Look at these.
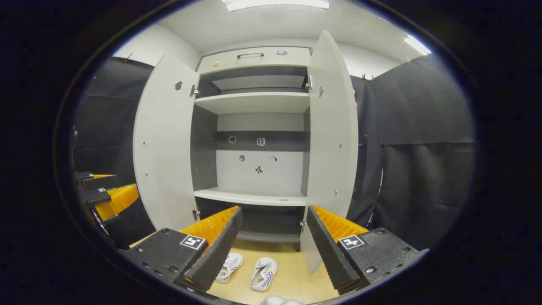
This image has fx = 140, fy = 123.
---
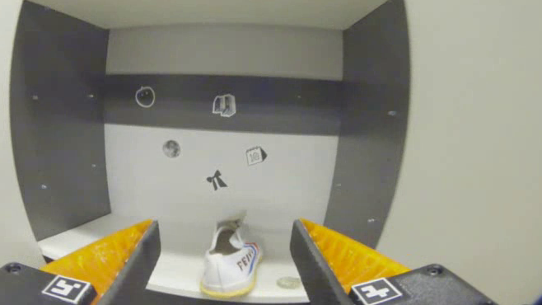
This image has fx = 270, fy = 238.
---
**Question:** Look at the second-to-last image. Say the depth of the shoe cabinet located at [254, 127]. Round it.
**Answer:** approximately 0.72 m

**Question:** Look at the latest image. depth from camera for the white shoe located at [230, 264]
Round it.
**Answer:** approximately 0.29 m

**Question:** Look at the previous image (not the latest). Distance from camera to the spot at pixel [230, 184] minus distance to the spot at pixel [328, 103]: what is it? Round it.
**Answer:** approximately 0.48 m

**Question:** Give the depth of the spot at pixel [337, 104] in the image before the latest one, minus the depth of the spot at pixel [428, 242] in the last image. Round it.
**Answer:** 0.04 m

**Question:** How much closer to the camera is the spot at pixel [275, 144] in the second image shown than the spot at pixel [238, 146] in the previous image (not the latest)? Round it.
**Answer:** 0.23 m

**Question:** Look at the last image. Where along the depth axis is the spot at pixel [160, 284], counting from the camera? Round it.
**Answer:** approximately 0.29 m

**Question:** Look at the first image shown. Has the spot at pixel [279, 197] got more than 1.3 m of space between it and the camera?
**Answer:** no

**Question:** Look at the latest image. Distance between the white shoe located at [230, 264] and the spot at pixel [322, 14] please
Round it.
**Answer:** approximately 0.43 m

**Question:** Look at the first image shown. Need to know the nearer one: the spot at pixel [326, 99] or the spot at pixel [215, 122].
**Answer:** the spot at pixel [326, 99]

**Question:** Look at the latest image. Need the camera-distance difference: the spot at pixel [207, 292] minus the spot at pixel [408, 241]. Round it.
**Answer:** approximately 0.06 m

